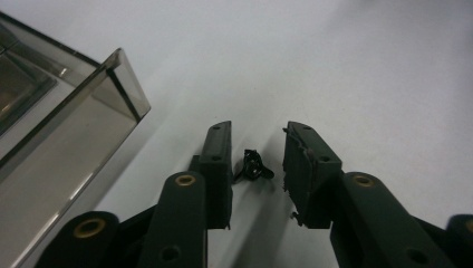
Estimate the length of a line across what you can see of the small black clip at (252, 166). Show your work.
True size ~ 1.4 cm
Opposite edges: (250, 149), (254, 180)
Size in pixels = sqrt((254 - 250)**2 + (180 - 149)**2) = 31 px
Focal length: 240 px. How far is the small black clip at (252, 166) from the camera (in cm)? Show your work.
Distance from the camera = focal length * true size / size in pixels = 240 * 1.4 / 31 = 10.8 cm
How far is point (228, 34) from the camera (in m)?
0.152
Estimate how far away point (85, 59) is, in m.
0.063
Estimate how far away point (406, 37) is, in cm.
14.8
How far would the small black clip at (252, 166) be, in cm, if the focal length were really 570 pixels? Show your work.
Distance from the camera = focal length * true size / size in pixels = 570 * 1.4 / 31 = 25.7 cm
